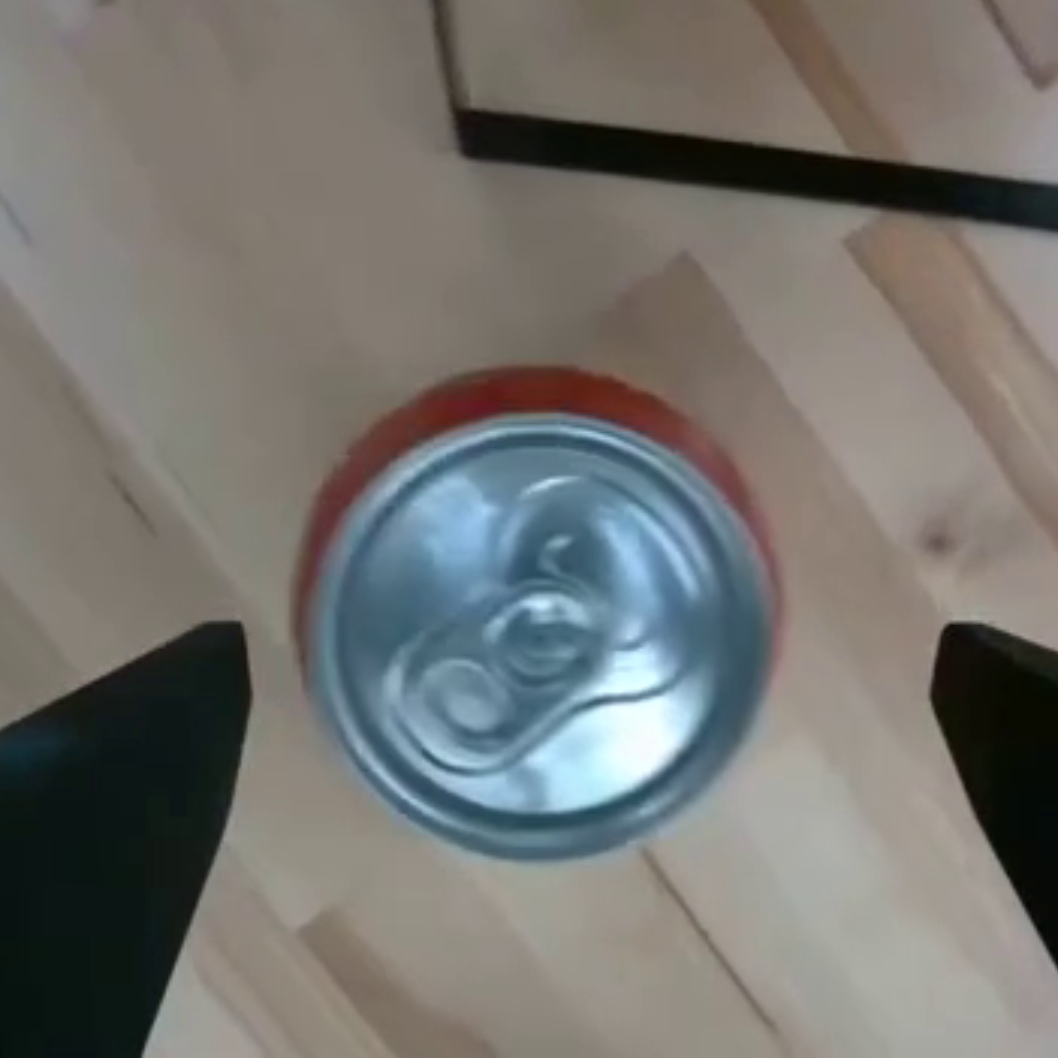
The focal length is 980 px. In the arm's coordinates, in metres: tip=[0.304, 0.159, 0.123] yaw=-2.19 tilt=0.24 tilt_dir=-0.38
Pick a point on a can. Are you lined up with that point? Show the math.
Can: at (541, 574)
Where the gripper would land: (618, 653)
Gap right in the image ≈ -0.009 m
Gap up in the image ≈ 0.009 m
Image right, in the arm's axes = (cos(yaw), sin(yaw)) = (cos(-2.19), sin(-2.19)) = (-0.580, -0.814)
Image up, in the arm's axes = (-sin(yaw), cos(yaw)) = (0.814, -0.580)
Move = gap right × image right + gap up × image up = -0.009 × (-0.580, -0.814) + 0.009 × (0.814, -0.580) = (0.013, 0.002) m
Goal = tip + move = (0.304, 0.159) + (0.013, 0.002) = (0.317, 0.161) m
Distance to move = √(0.013² + 0.002²) = 0.013 m
Lined up (within 0.02 m)? 0.013 < 0.02, so yes
